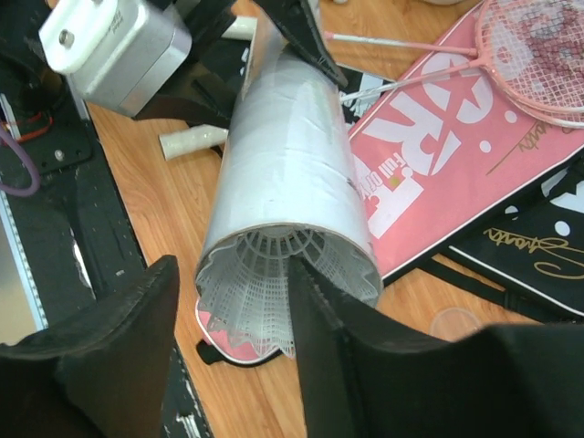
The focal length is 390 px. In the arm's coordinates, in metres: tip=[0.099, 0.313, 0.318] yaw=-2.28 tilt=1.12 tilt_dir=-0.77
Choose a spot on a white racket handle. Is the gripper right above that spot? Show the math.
White racket handle: pixel (196, 139)
Spot straight below the gripper: (218, 264)
Gap right in the image ~ -0.009 m
Gap up in the image ~ 0.175 m
Image right, in the arm's axes = (cos(yaw), sin(yaw)) = (cos(-2.28), sin(-2.28)) = (-0.651, -0.759)
Image up, in the arm's axes = (-sin(yaw), cos(yaw)) = (0.759, -0.651)
Move = gap right * image right + gap up * image up = -0.009 * (-0.651, -0.759) + 0.175 * (0.759, -0.651) = (0.139, -0.107) m
Target = tip + move = (0.099, 0.313) + (0.139, -0.107) = (0.238, 0.206) m
Length of the move = sqrt(0.139**2 + (-0.107)**2) = 0.175 m
Lined up (within 0.02 m)? 0.175 >= 0.02, so no
